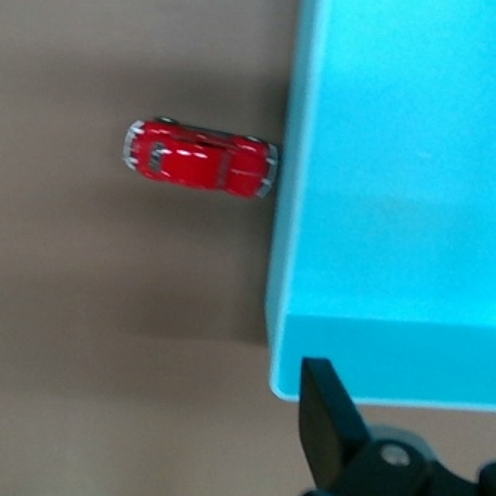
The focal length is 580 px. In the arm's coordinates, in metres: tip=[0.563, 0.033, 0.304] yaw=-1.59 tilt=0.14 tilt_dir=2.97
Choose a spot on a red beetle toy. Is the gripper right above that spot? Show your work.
Red beetle toy: pixel (168, 152)
Spot straight below the gripper: (163, 150)
Error right in the image ≈ 0.003 m
Error up in the image ≈ -0.001 m
Image right, in the arm's axes = (cos(yaw), sin(yaw)) = (cos(-1.59), sin(-1.59)) = (-0.019, -1.000)
Image up, in the arm's axes = (-sin(yaw), cos(yaw)) = (1.000, -0.019)
Move = error right × image right + error up × image up = 0.003 × (-0.019, -1.000) + (-0.001) × (1.000, -0.019) = (-0.001, -0.003) m
New position = tip + move = (0.563, 0.033) + (-0.001, -0.003) = (0.562, 0.030) m
Distance to move = √((-0.001)² + (-0.003)²) = 0.003 m
Lined up (within 0.02 m)? 0.003 < 0.02, so yes
